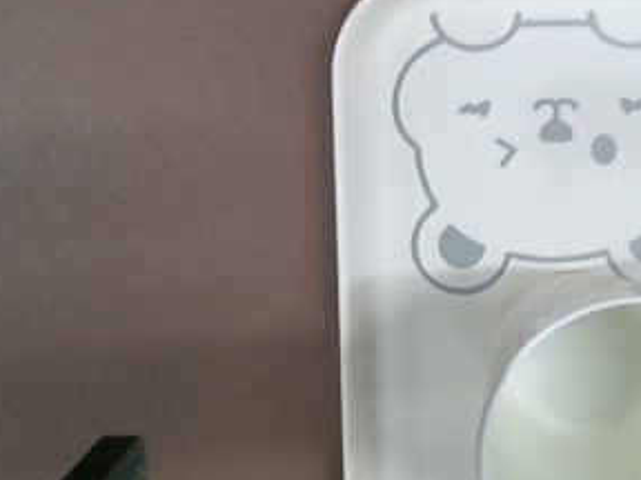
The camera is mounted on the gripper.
how far is the cup at (637, 452) from the spot at pixel (105, 358) in real life
Options: 176 mm | 314 mm | 559 mm
176 mm
How far off is the spot at pixel (604, 352) from whoever took this picture?
Options: 573 mm | 63 mm | 132 mm | 275 mm
275 mm
For this image, determine the depth of the spot at pixel (41, 323).
Options: 301 mm | 520 mm
301 mm
